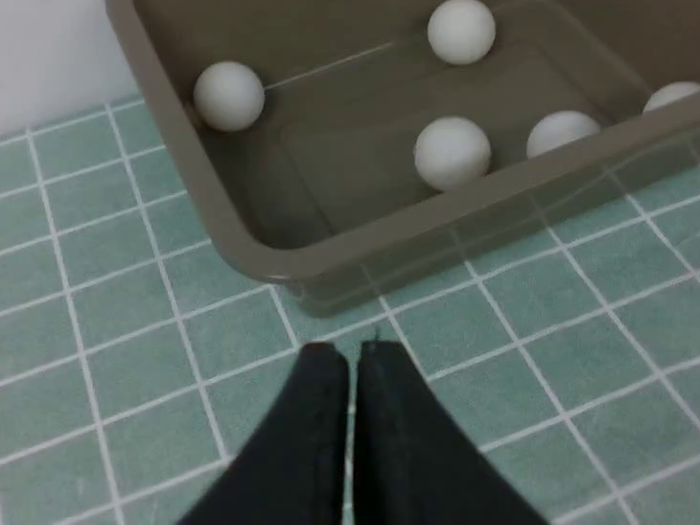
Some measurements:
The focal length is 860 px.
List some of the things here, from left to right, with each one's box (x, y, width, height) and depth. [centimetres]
1. white ball: [193, 61, 72, 70], 46.2 cm
2. white ball: [414, 117, 78, 74], 42.7 cm
3. white ball: [526, 110, 74, 47], 42.8 cm

